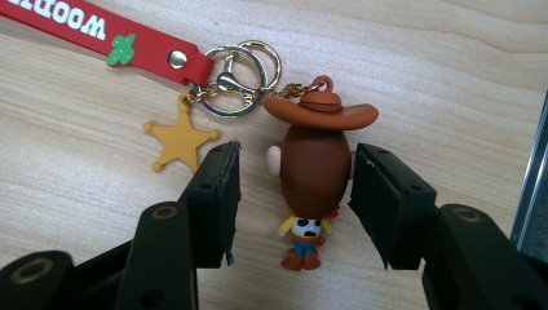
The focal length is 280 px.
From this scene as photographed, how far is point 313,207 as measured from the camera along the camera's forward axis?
3.67 inches

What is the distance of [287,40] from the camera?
0.121 m

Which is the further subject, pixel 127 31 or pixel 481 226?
pixel 127 31

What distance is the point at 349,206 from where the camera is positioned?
11.7 centimetres

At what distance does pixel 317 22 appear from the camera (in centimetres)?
12.2

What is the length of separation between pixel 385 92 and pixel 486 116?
0.161 feet

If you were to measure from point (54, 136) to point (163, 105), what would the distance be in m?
0.046

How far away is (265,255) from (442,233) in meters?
0.074

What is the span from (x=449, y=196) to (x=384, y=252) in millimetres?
69

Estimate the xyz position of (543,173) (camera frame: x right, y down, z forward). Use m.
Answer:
(0.126, 0.009, 0.130)

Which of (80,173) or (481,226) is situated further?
(80,173)

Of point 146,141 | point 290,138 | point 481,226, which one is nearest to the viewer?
point 481,226

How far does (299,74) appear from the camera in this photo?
12.1cm

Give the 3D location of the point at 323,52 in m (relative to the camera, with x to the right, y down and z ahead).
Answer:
(0.022, -0.045, 0.122)

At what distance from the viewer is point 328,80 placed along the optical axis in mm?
119

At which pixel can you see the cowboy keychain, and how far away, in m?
(314, 175), 0.093 m

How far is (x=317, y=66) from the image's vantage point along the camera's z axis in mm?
122

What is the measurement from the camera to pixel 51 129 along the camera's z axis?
0.114 m
